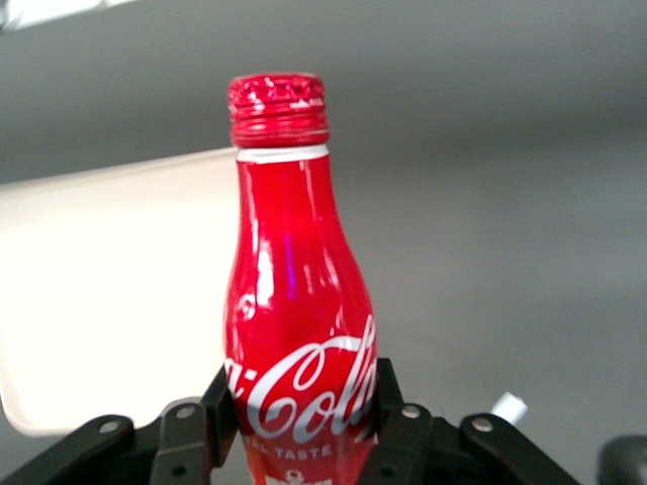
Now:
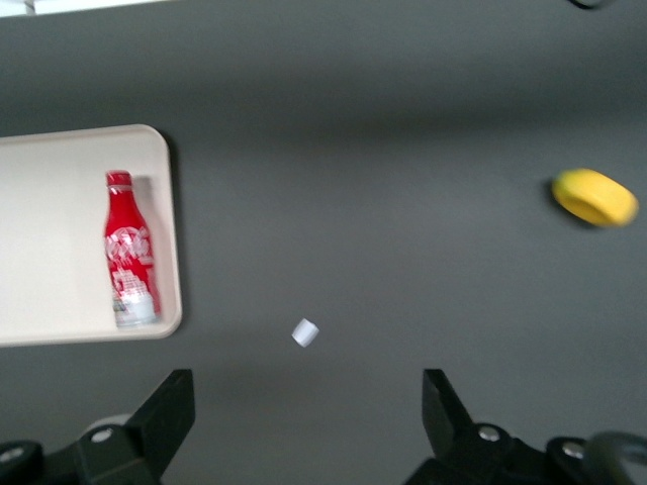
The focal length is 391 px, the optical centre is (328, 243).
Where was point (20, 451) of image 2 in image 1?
on the gripper
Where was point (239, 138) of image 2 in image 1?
[414, 147]
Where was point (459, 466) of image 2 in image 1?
on the gripper
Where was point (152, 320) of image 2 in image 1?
hidden
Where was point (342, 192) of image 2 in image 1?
[573, 216]
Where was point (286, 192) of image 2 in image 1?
[488, 220]
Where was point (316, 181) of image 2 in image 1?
[534, 202]
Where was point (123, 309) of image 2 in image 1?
hidden
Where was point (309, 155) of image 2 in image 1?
[522, 164]
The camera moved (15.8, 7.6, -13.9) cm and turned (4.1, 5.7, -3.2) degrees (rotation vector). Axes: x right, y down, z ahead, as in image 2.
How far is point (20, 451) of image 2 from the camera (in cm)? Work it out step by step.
In image 1: it moves with the camera, so can't triangulate
Depth by eye: about 9.2 cm
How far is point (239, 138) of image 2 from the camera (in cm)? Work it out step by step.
In image 1: (414, 147)
Lens distortion: small
With the camera's turn undone = (414, 147) rotated by (-4.1, -5.7, 3.2) degrees = (377, 181)
Parallax in x = 377 - 239 = 138 px
Pixels from centre = 377 - 328 = 49 px
Depth = (focal length * move right - pixels from centre * move ahead) / parallax = (391 * 15.8 - 49 * (-13.9)) / 138 = (6177.8 - (-681.1)) / 138 = 6858.9 / 138 = 49.7 cm
